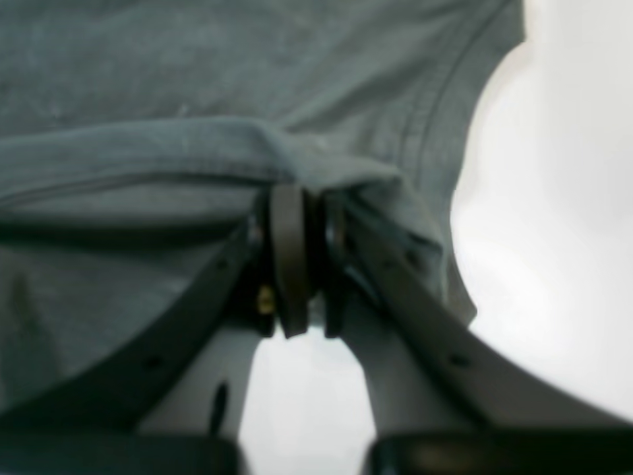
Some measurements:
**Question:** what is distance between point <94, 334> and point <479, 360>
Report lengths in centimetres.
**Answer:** Around 17.8 centimeters, point to point.

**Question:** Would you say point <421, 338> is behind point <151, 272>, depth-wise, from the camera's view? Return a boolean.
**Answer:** False

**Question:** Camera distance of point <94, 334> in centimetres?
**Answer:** Close to 17.3 centimeters.

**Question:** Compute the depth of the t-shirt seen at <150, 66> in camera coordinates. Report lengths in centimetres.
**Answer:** The camera is 16.6 centimeters from the t-shirt seen at <150, 66>.

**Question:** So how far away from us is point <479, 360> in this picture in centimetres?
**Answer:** Estimated at 5.8 centimeters.

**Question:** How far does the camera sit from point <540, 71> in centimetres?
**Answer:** It's 17.8 centimeters away.

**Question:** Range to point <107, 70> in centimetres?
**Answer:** The depth is 16.6 centimeters.

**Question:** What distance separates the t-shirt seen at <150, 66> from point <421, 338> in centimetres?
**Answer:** Around 17.1 centimeters, point to point.

